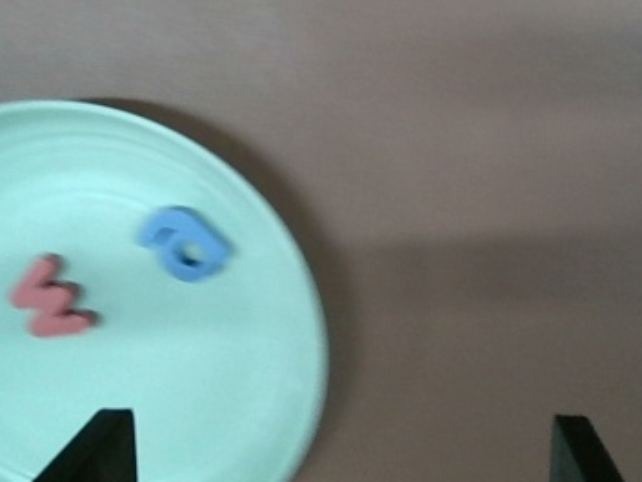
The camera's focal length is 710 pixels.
Are the camera and pixel 142,235 more than 600 mm apart? Format: JSON
Answer: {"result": false}
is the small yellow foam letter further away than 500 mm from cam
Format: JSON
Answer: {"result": null}
